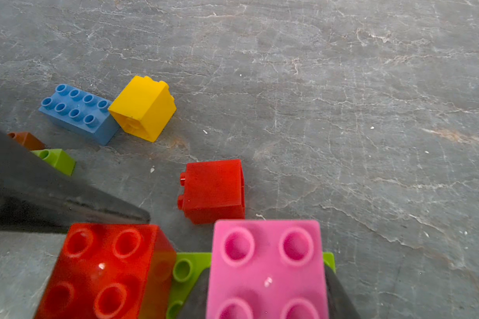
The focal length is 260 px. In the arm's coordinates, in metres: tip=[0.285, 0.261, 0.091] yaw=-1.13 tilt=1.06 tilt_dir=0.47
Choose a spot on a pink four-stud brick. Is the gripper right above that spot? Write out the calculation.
Pink four-stud brick: pixel (266, 291)
Spot straight below the gripper: (267, 280)
Error right in the picture ≈ 0.002 m
Error up in the picture ≈ -0.005 m
Picture right, in the arm's axes = (cos(yaw), sin(yaw)) = (cos(-1.13), sin(-1.13)) = (0.427, -0.904)
Picture up, in the arm's axes = (-sin(yaw), cos(yaw)) = (0.904, 0.427)
Move = error right × picture right + error up × picture up = 0.002 × (0.427, -0.904) + (-0.005) × (0.904, 0.427) = (-0.004, -0.004) m
New position = tip + move = (0.285, 0.261) + (-0.004, -0.004) = (0.281, 0.257) m
Length of the move = √((-0.004)² + (-0.004)²) = 0.006 m
Lined up (within 0.02 m)? 0.006 < 0.02, so yes
